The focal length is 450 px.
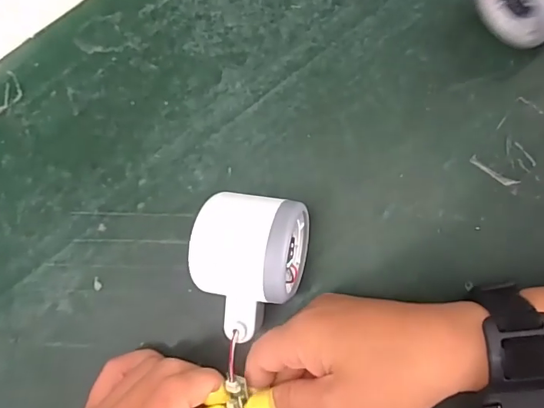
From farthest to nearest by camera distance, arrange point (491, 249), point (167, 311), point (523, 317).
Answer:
1. point (167, 311)
2. point (491, 249)
3. point (523, 317)

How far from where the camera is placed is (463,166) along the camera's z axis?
0.273m

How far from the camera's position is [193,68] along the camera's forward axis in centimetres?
32.6

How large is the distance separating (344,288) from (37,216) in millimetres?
212

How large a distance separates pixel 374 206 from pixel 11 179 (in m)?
0.248

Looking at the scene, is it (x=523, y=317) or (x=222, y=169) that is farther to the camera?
(x=222, y=169)

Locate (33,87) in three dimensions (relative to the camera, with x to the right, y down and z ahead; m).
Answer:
(-0.161, -0.083, 0.353)

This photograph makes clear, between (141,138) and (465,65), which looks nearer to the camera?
(465,65)

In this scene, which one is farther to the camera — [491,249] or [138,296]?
[138,296]

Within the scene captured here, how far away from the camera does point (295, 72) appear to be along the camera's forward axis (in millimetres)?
309

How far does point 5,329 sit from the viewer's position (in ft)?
1.102

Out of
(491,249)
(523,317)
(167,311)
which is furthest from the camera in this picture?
(167,311)

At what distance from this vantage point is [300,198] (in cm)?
29.9

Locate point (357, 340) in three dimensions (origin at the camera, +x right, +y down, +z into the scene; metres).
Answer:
(0.043, 0.065, 0.214)

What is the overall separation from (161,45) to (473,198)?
0.239 m

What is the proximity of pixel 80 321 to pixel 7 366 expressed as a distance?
0.172ft

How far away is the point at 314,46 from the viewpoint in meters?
0.307

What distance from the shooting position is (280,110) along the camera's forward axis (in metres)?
0.309

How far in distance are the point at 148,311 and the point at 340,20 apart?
0.233 metres

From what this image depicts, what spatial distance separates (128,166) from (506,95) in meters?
0.258

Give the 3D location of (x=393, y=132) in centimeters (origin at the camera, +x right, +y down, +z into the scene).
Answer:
(8.2, -4.8, 28.7)

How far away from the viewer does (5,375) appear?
33.4 centimetres

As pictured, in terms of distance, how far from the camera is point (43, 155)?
1.132 feet
